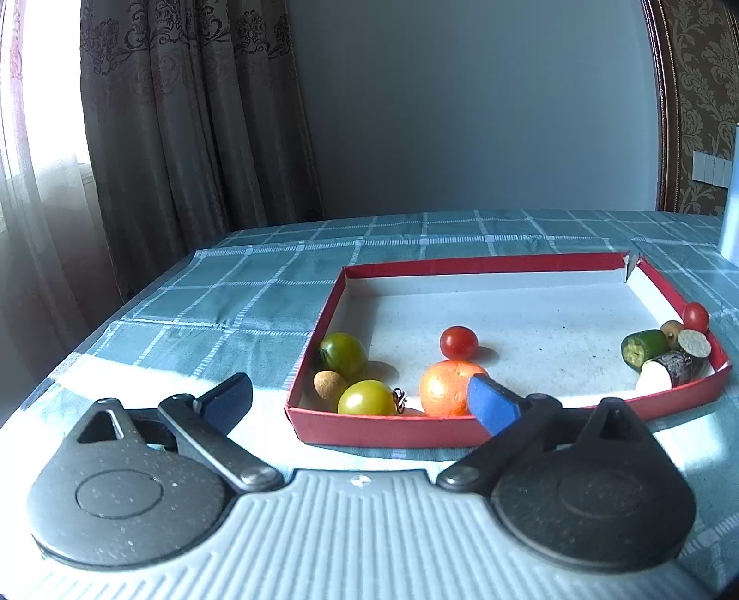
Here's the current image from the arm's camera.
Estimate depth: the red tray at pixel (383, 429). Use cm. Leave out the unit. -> 17.3
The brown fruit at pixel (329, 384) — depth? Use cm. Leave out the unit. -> 20.8
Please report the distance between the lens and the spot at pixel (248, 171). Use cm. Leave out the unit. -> 91.8
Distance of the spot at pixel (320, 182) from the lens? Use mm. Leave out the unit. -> 1277
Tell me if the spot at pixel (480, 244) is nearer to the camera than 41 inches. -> Yes
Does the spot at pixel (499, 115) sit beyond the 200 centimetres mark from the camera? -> No
